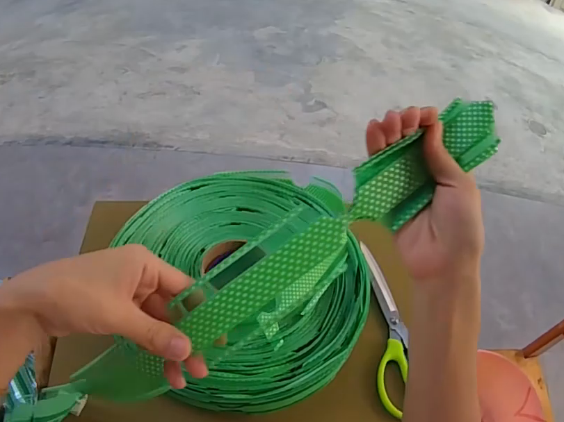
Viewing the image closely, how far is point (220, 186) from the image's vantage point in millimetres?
566

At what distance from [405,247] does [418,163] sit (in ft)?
0.200

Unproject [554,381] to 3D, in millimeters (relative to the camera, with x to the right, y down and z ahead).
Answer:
(811, 476, 993)

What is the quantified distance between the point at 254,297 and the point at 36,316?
13.4 cm

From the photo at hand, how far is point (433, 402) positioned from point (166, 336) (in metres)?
0.197

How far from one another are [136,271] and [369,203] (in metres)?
0.152

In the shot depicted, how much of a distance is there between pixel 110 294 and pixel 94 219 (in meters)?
0.406

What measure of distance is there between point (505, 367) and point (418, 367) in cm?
46.3

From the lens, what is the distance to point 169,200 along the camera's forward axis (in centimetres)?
54.1

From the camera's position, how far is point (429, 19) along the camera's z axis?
2.274 metres

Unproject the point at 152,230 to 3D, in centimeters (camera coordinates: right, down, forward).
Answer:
(-15.7, 2.3, 50.4)

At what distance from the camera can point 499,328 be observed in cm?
106.9

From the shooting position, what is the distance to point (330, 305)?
0.461 m

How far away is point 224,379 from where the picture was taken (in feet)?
1.274

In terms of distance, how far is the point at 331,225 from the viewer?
0.266 m

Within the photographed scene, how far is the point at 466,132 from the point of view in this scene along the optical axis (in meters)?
0.287

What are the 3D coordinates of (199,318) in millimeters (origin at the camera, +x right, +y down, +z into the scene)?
(-51, 67, 257)

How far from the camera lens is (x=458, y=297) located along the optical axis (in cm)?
26.0
